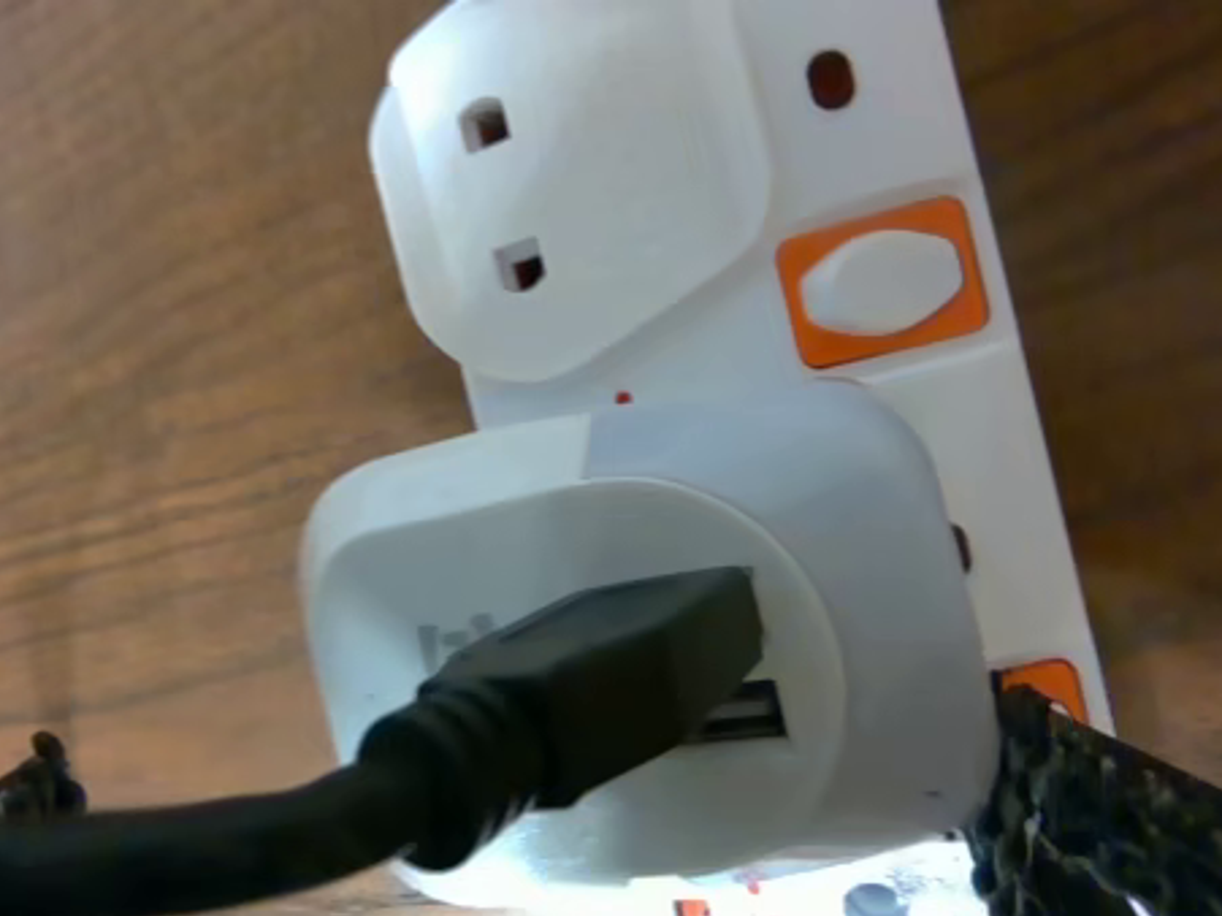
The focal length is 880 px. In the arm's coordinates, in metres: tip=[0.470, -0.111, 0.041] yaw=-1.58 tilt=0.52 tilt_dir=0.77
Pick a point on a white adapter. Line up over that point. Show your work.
White adapter: at (524, 513)
Where the gripper would land: (493, 806)
Error right in the image ≈ 0.007 m
Error up in the image ≈ 0.033 m
Image right, in the arm's axes = (cos(yaw), sin(yaw)) = (cos(-1.58), sin(-1.58)) = (-0.009, -1.000)
Image up, in the arm's axes = (-sin(yaw), cos(yaw)) = (1.000, -0.009)
Move = error right × image right + error up × image up = 0.007 × (-0.009, -1.000) + 0.033 × (1.000, -0.009) = (0.033, -0.007) m
Target = tip + move = (0.470, -0.111) + (0.033, -0.007) = (0.503, -0.118) m
Distance to move = √(0.033² + (-0.007)²) = 0.034 m
Lined up to begin with (within 0.02 m)? 0.034 ≥ 0.02, so no
